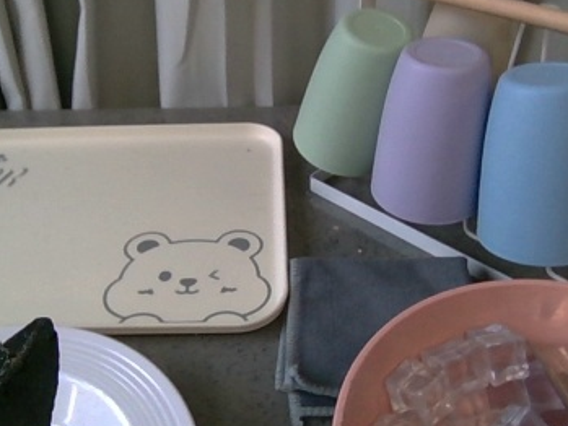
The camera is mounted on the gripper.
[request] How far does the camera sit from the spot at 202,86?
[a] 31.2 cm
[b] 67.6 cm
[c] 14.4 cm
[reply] b
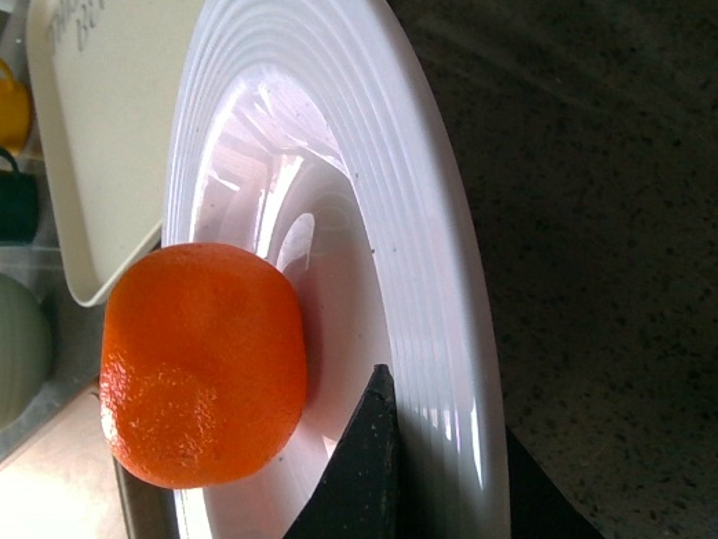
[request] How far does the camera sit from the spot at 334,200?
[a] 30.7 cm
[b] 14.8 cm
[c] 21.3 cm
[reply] b
